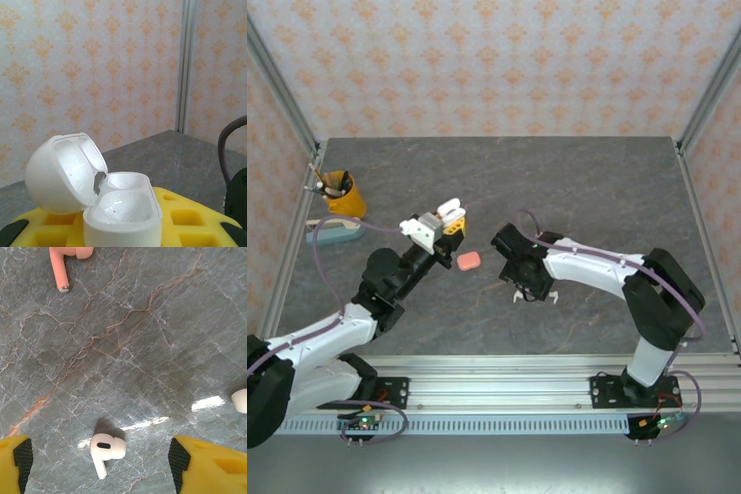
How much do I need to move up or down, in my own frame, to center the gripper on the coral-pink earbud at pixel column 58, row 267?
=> Looks like 7.4 centimeters up.
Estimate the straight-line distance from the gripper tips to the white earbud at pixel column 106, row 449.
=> Approximately 2.6 centimeters.
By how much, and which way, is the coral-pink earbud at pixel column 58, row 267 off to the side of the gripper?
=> 2.1 centimeters left, more or less.
